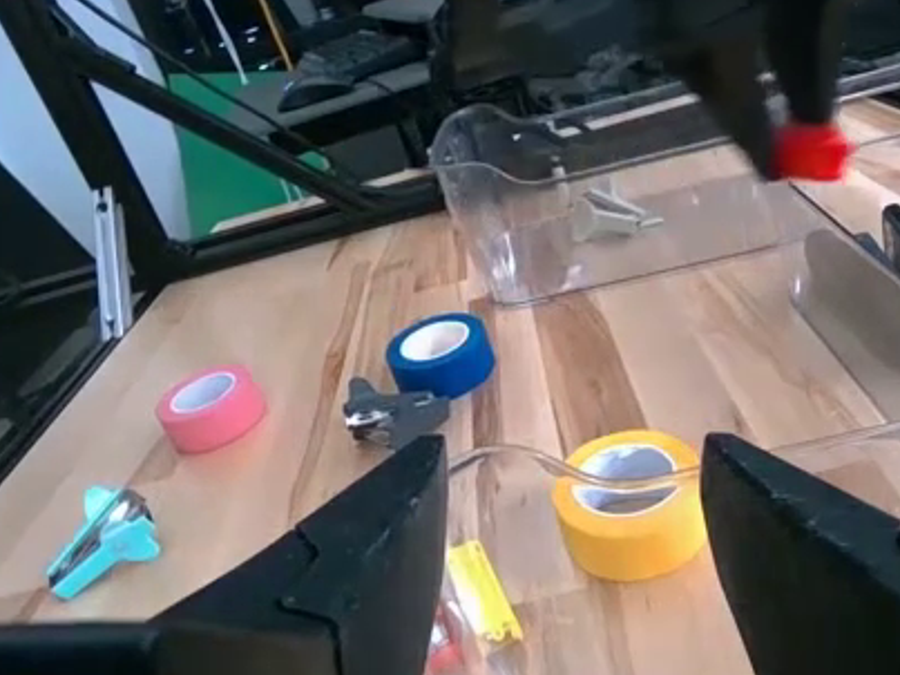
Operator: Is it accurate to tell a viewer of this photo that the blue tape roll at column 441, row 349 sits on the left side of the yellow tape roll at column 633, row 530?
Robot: Yes.
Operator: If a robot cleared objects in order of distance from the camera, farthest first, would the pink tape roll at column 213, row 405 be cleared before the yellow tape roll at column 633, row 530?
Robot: Yes.
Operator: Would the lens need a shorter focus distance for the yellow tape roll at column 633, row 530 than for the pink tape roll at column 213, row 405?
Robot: Yes.
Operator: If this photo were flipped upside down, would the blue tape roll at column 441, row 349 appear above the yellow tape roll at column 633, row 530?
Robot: No.
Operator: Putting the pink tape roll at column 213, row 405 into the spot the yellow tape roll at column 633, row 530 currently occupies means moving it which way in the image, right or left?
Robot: Right.
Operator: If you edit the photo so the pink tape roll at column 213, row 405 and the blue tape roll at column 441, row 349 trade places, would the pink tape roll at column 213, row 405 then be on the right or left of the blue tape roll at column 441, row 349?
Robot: Right.
